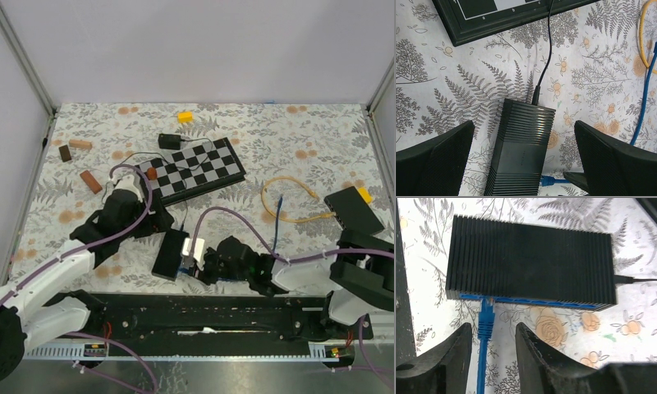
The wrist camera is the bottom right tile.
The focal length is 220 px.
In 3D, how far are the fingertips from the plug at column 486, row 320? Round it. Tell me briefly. About 1 inch straight-line.
